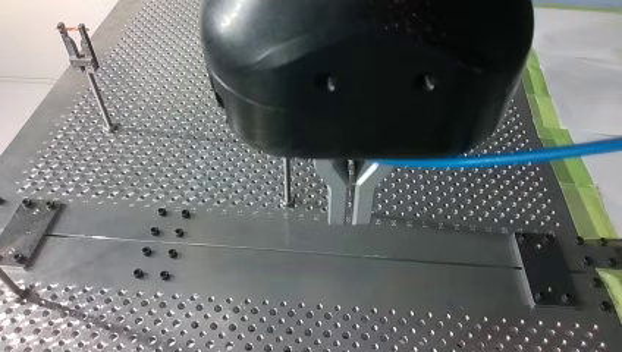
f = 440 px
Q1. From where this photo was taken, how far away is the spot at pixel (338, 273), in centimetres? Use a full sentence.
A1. The estimated depth of the spot at pixel (338, 273) from the camera is 52.6 centimetres.

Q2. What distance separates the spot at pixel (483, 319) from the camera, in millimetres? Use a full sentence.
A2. The camera sees the spot at pixel (483, 319) at a depth of 496 millimetres.

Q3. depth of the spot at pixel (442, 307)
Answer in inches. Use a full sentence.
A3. The camera sees the spot at pixel (442, 307) at a depth of 19.7 inches.

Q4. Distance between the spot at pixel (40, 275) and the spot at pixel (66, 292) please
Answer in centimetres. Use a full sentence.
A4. The Euclidean distance from the spot at pixel (40, 275) to the spot at pixel (66, 292) measures 4.4 centimetres.

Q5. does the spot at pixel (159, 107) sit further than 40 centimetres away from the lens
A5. Yep.

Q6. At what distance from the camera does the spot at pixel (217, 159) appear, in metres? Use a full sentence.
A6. The distance from the camera to the spot at pixel (217, 159) is 0.644 metres.

